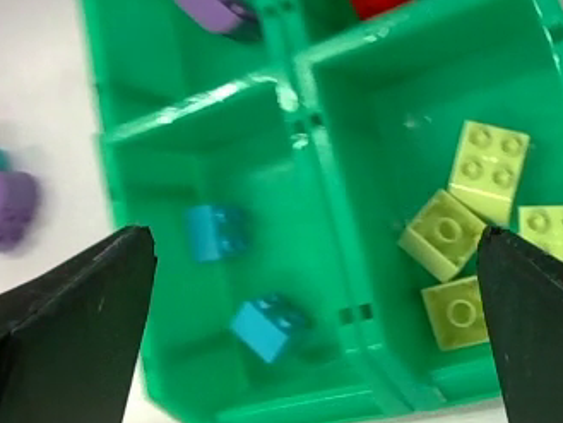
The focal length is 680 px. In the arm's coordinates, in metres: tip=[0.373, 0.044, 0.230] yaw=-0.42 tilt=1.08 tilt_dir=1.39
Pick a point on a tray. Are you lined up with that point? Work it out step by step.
Tray: at (284, 411)
Spot straight below the gripper: (495, 256)
Gap right in the image ≈ -0.102 m
Gap up in the image ≈ -0.077 m
Image right, in the arm's axes = (cos(yaw), sin(yaw)) = (cos(-0.42), sin(-0.42)) = (0.913, -0.408)
Image up, in the arm's axes = (-sin(yaw), cos(yaw)) = (0.408, 0.913)
Move = gap right × image right + gap up × image up = -0.102 × (0.913, -0.408) + (-0.077) × (0.408, 0.913) = (-0.125, -0.029) m
Goal = tip + move = (0.373, 0.044) + (-0.125, -0.029) = (0.248, 0.015) m
Distance to move = √((-0.125)² + (-0.029)²) = 0.128 m
Lined up (within 0.02 m)? 0.128 ≥ 0.02, so no
